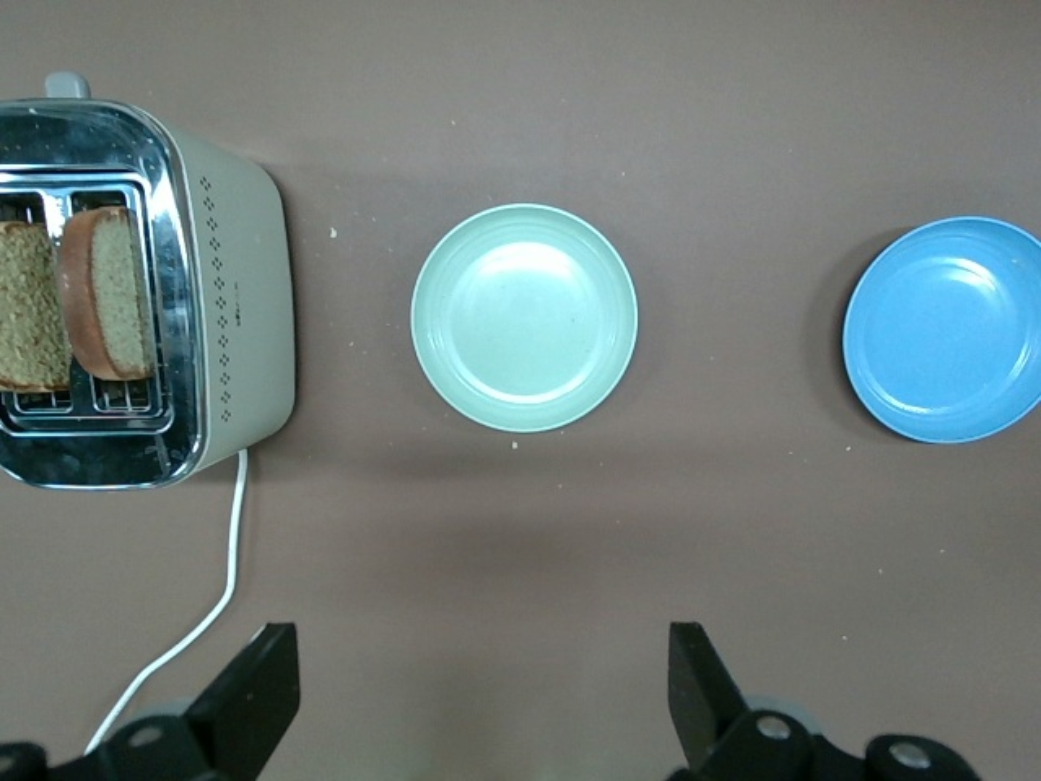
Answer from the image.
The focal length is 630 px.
**Question:** teleop here, will the bread slice located at (103, 285) fit between the pads at 0.9 in open?
**Answer:** Nope

**Question:** Edge to edge, how wide is the mint green plate located at (526, 296)? No need to be exact.
**Answer:** 8 in

**Question:** longest dimension the bread slice located at (103, 285)
No need to be exact.
**Answer:** 4 in

**Question:** Along the viewing direction, how far away is the mint green plate located at (526, 296)? No need to be exact.
**Answer:** 22 in

**Question:** Guess how far the blue plate located at (940, 337) is from the lens. No need to be exact.
**Answer:** 22 in

